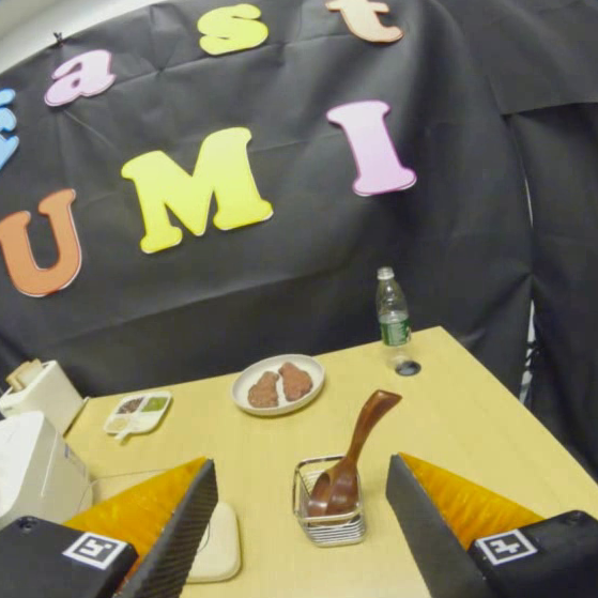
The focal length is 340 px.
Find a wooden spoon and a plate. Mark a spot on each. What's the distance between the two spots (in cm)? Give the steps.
Wooden spoon: pixel (334, 495), depth ≈ 33.7 cm
Plate: pixel (277, 362), depth ≈ 79.1 cm
Offset across the image ≈ 14.9 cm
Depth offset = 79.1 - 33.7 = 45.4 cm
Total distance = √(offset across the image² + depth offset²) = √(14.9² + 45.4²) = 47.8 cm
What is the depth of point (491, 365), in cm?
95.9
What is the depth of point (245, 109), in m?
0.726
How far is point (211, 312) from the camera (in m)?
0.877
